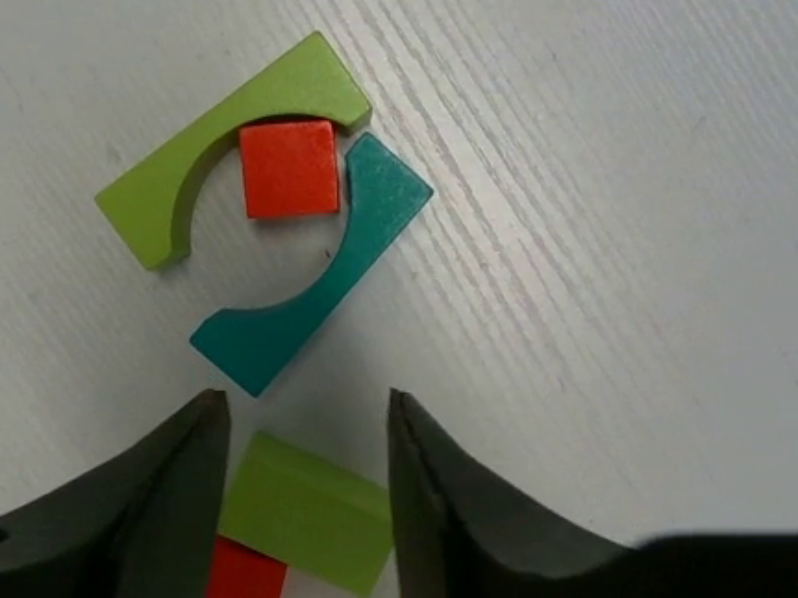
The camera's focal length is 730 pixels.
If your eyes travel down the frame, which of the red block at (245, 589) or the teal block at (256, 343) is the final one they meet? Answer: the red block
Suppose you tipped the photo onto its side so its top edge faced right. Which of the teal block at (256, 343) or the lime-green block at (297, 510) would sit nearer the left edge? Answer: the lime-green block
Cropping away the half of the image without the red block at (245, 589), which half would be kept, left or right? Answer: left
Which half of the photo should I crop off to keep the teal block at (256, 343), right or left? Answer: right
